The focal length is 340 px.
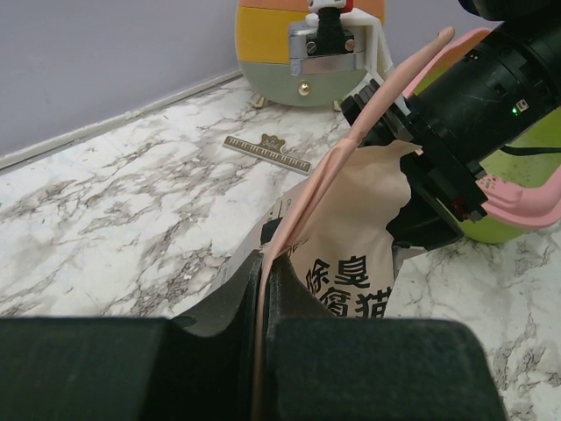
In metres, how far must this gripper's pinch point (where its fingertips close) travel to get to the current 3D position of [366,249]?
0.07

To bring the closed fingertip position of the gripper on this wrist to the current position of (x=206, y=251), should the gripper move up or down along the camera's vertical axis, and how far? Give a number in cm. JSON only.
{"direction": "down", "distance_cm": 2.6}

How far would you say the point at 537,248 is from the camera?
1.567 feet

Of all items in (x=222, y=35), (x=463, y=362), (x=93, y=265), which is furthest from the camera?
(x=222, y=35)

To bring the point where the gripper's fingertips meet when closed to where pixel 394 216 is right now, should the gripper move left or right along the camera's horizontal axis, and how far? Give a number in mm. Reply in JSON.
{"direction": "right", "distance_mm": 69}

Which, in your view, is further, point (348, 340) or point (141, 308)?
point (141, 308)

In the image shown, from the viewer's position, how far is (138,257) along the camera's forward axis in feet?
1.35

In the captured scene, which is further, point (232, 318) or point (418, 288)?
point (418, 288)

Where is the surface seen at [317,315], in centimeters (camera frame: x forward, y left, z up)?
(7.8, -0.8, -2.3)

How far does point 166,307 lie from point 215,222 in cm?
12.8

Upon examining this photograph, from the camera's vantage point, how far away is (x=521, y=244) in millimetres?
481

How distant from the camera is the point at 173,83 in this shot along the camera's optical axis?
64.1 cm

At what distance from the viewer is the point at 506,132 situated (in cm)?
18.4

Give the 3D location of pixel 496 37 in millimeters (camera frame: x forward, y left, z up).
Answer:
(180, -113, 94)

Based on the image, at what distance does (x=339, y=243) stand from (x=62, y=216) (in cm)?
40.5

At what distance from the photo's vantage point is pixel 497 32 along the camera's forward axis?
180 mm

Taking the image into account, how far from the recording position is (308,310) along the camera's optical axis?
8.2 cm

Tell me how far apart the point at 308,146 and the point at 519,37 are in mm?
414

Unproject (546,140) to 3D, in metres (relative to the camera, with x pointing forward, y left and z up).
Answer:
(0.609, -0.471, 0.133)

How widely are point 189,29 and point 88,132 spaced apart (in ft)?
0.82

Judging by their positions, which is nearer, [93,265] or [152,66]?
[93,265]

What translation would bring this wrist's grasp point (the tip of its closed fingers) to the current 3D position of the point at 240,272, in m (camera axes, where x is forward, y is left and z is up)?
(-0.036, 0.007, 0.000)

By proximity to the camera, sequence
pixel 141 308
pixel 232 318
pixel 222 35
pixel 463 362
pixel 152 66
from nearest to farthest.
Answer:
pixel 463 362 < pixel 232 318 < pixel 141 308 < pixel 152 66 < pixel 222 35

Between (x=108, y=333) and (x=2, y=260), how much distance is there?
1.557 ft

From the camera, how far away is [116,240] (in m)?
0.42

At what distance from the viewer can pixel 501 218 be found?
15.64 inches

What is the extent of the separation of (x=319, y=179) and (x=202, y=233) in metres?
0.34
